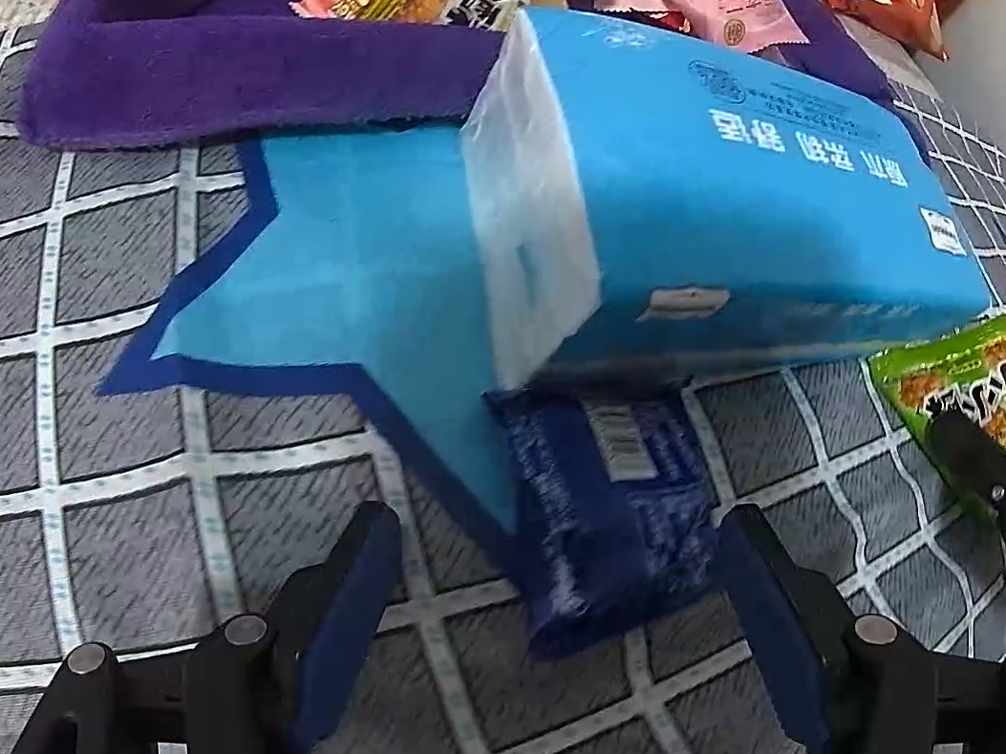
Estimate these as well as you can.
<question>Give the pixel coordinates of the purple towel. If it isn't there, say "N/A".</question>
<answer>(x=208, y=53)</answer>
<question>Not the length, the width: how wide is the dark blue packet @ (x=610, y=521)? Roughly is fine. If it isn't there, say "N/A".</question>
<answer>5 cm</answer>
